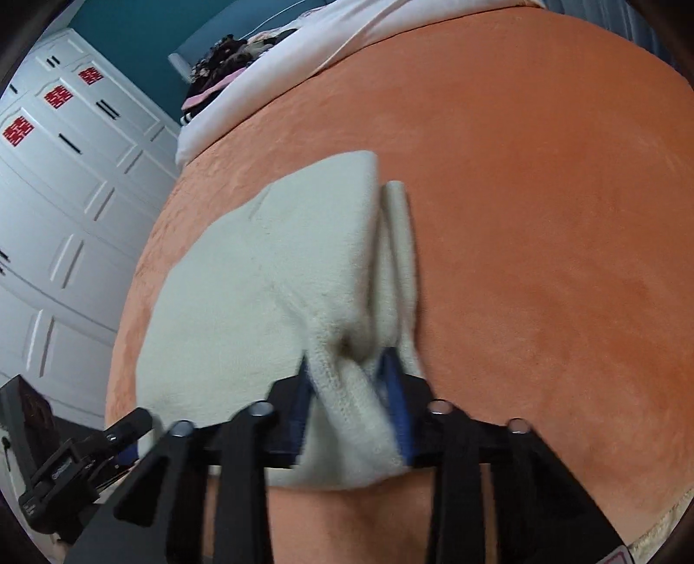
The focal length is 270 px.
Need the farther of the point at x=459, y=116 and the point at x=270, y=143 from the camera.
The point at x=270, y=143
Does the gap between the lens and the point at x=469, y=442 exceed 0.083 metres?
Nope
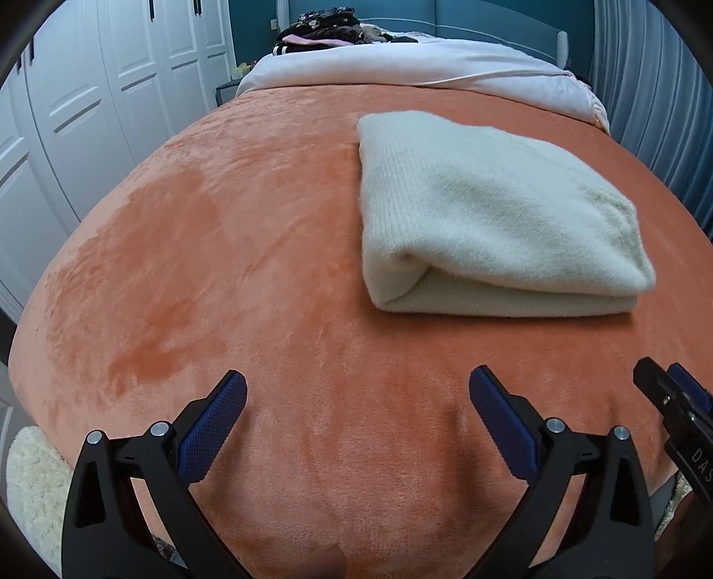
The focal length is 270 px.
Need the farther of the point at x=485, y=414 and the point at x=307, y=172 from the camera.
The point at x=307, y=172
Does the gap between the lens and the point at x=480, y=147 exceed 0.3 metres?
Nope
